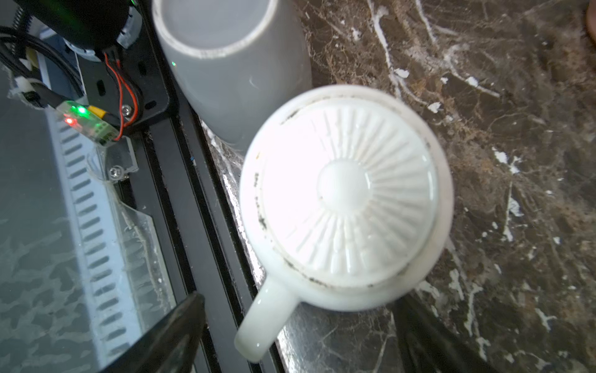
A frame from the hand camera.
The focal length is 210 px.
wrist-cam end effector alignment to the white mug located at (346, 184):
0.8 inches right, 2.0 inches up
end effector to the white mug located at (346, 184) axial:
0.5 inches
